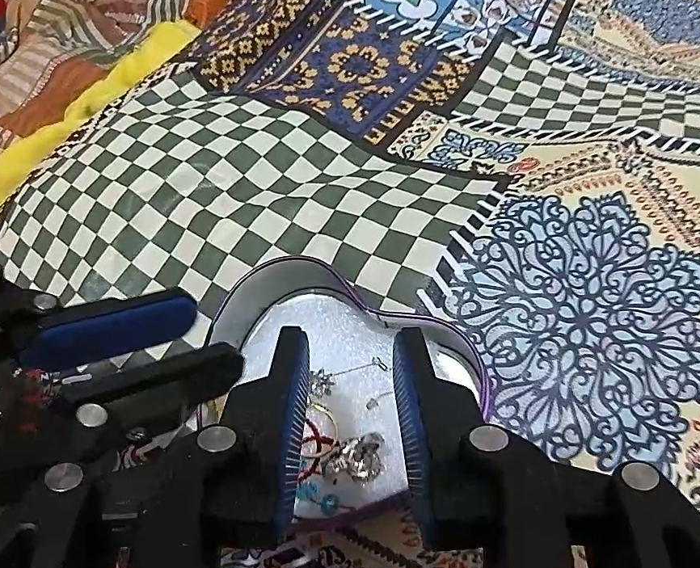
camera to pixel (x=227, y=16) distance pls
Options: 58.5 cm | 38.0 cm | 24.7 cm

38.0 cm

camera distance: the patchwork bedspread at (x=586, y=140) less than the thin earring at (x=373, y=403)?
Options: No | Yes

No

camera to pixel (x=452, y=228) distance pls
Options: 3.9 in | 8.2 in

8.2 in

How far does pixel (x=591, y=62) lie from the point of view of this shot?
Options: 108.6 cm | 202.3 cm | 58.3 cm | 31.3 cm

31.3 cm

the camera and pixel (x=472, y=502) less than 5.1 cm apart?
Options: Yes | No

No

